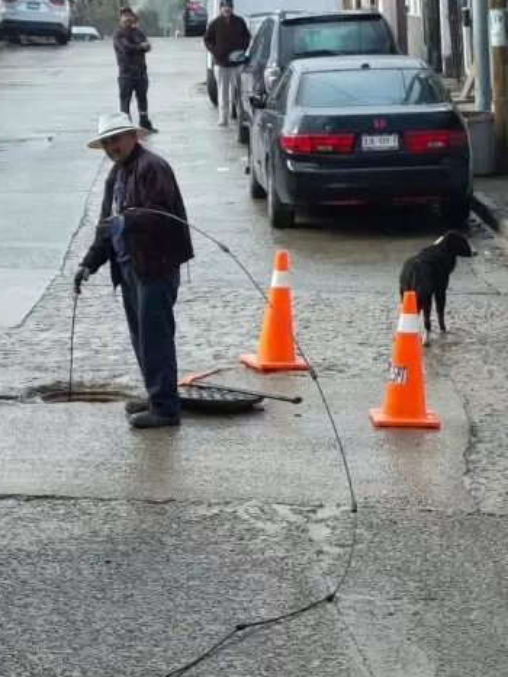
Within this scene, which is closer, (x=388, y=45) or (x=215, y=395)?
(x=215, y=395)

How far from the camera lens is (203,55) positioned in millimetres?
52931

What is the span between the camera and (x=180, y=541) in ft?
30.1

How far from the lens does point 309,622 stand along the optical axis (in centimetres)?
780

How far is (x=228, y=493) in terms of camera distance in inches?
402

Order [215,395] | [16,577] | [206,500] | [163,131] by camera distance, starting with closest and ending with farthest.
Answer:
[16,577] < [206,500] < [215,395] < [163,131]

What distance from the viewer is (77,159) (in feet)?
92.1

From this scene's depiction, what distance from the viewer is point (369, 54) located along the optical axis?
24.0 meters

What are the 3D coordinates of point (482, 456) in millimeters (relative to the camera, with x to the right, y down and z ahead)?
(1182, 614, 11093)

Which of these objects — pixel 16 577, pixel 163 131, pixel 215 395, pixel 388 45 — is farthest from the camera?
pixel 163 131

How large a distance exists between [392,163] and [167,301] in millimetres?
9032

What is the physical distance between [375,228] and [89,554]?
42.7 ft

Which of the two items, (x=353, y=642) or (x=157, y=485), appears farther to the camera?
(x=157, y=485)

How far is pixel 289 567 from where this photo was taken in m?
8.71

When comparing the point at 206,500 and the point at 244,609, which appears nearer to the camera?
the point at 244,609

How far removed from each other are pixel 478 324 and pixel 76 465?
5637mm

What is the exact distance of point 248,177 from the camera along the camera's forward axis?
25.8 meters

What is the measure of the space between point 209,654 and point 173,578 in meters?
1.18

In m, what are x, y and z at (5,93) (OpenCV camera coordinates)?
(-4.80, -4.71, 41.07)

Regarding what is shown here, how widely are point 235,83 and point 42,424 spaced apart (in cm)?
2018

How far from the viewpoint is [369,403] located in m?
12.6

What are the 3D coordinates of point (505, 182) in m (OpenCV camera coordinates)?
(2.85, -1.76, 24.47)

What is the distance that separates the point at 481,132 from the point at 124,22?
9.19 m
